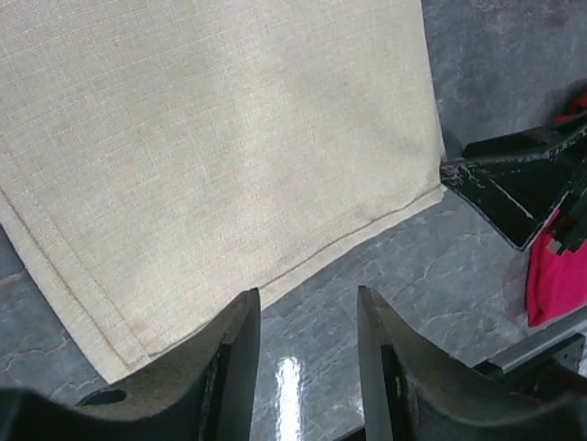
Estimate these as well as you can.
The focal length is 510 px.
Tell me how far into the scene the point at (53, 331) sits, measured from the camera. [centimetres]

Its depth is about 23.7 centimetres.

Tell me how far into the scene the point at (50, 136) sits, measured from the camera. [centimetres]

Its depth is about 21.6 centimetres.

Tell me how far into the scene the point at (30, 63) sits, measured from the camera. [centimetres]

Its depth is about 20.5 centimetres.

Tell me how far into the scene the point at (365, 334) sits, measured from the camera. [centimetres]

Its depth is about 12.6 centimetres.

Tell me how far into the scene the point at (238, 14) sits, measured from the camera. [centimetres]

Its depth is about 25.0 centimetres.

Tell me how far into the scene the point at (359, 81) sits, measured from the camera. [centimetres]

Its depth is about 30.4 centimetres.

